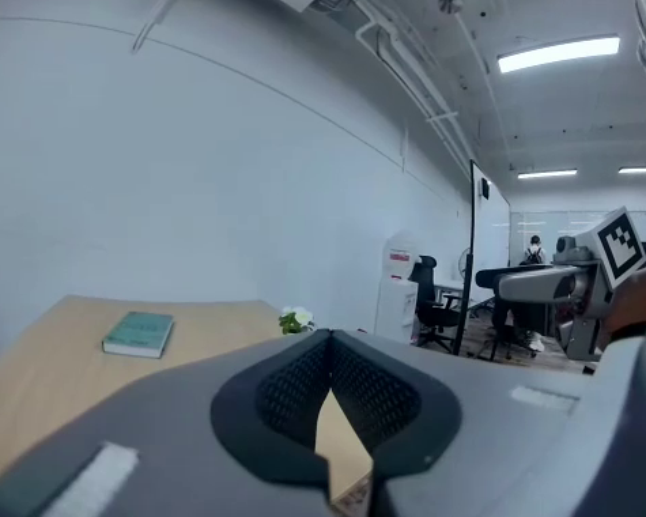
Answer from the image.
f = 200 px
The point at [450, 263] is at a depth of 3.55 meters.
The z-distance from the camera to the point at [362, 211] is 1.74 meters.
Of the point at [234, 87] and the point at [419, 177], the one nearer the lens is the point at [234, 87].
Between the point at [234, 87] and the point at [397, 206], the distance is 1.87 meters.
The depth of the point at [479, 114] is 2.53 meters.
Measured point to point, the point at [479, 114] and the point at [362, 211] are 3.25 meters apart.
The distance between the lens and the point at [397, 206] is 2.13 meters.
